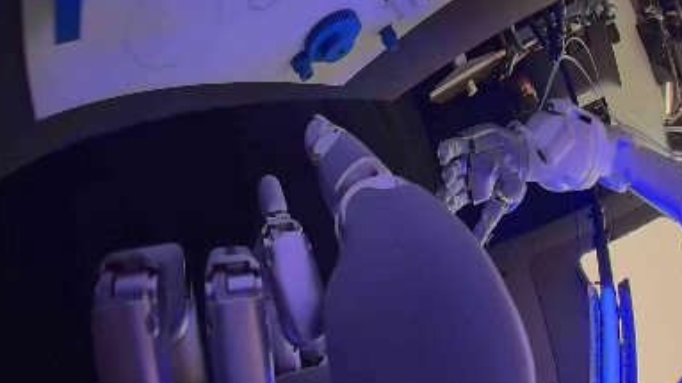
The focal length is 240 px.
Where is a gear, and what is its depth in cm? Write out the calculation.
Location: (333, 38)
Edges: (311, 60), (355, 16)
Apparent size = √((355 − 311)² + (60 − 16)²) = 62 px
True size ≈ 5.7 cm
Distance = focal length × true size / apparent size = 240 × 5.7 / 62 = 22.1 cm
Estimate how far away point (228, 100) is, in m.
0.241
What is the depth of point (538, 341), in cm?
157.1
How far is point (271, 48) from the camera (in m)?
0.197
